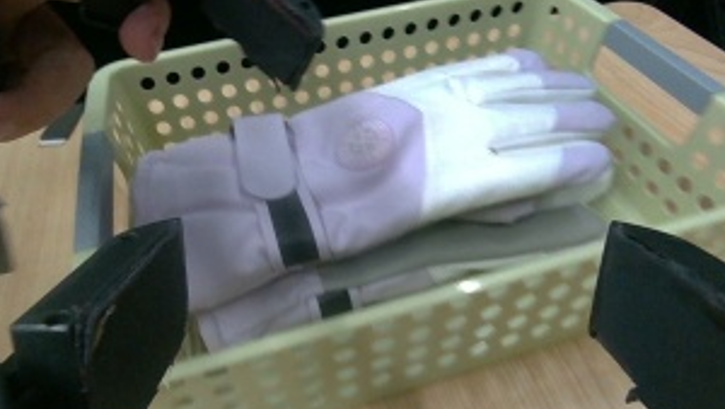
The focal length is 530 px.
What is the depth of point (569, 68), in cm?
33.4
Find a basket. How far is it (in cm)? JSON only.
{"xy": [721, 173], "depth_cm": 24.6}
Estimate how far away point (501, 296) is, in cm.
19.6
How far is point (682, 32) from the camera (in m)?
0.440
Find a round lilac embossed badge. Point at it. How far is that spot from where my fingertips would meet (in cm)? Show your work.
Where the fingertips would meet: at (379, 257), depth ≈ 11.2 cm
Round lilac embossed badge: at (368, 139), depth ≈ 25.3 cm
Forward = object depth - fingertip depth = 25.3 - 11.2 = 14.1 cm
Right of the fingertips ≈ 0.6 cm
Down from the fingertips ≈ -4.9 cm
Total distance = √(forward² + right² + down²) = √(14.1² + 0.6² + (-4.9)²) = 14.9 cm
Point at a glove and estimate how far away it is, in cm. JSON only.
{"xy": [467, 136], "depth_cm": 24.9}
